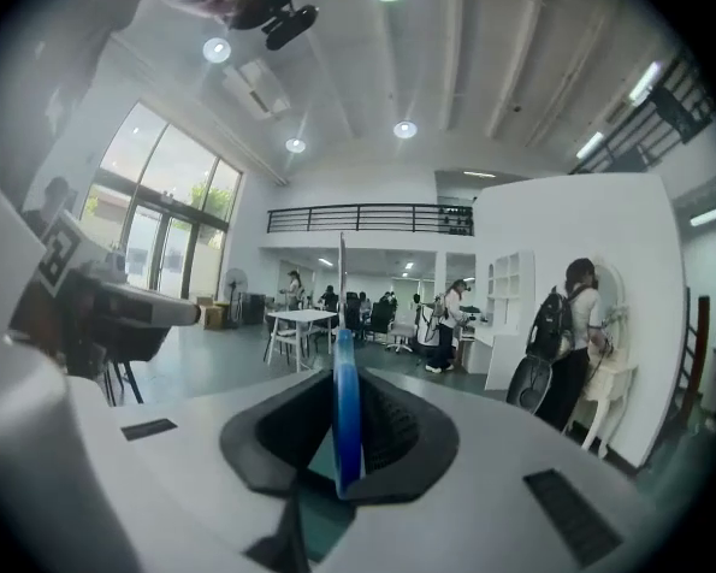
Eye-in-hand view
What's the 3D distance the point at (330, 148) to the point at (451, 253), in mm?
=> Approx. 4797 millimeters.
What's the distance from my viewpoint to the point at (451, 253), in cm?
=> Approx. 392.8 centimeters.
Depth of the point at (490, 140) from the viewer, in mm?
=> Approx. 3764 millimeters.
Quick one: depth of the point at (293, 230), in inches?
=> Approx. 197.1 inches.
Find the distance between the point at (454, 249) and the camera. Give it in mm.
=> Approx. 3876 millimeters.
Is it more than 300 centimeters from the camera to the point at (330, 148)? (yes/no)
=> Yes.
